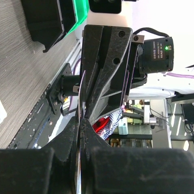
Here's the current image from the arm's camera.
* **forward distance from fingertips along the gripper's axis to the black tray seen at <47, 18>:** 0.263 m.
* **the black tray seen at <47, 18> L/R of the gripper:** Left.
